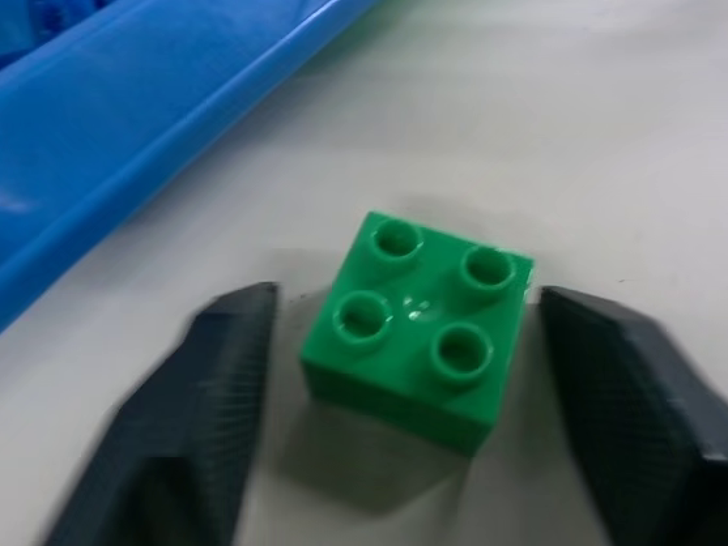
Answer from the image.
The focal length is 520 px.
If I drew a straight line from the block @ (420, 328) to the point at (433, 226), how long would it be (cm)? Tell me briefly. Approximately 3.8 cm.
How far off is the point at (399, 333) from the point at (279, 388) (cm)? Tell me briefly. 2.8 cm
the depth at the point at (556, 469) (cm)? Answer in a sentence. Its depth is about 8.5 cm.
Need depth of the block @ (420, 328) from the camera. [cm] Tell me briefly. 8.3 cm.
